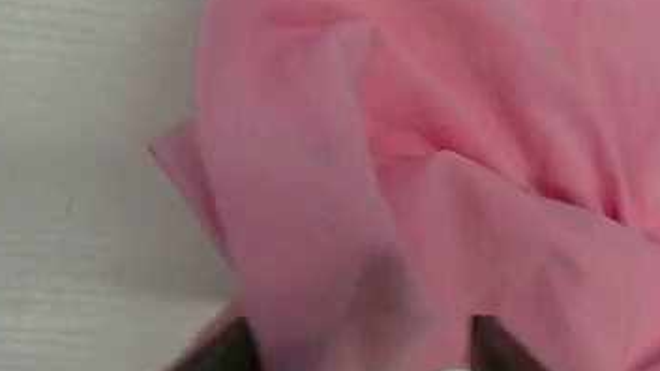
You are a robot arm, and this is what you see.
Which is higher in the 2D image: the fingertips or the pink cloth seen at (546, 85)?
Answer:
The pink cloth seen at (546, 85).
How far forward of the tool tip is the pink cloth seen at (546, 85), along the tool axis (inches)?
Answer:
~4.6 in.
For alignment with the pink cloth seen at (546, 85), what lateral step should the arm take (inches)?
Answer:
Right by 2.2 in.
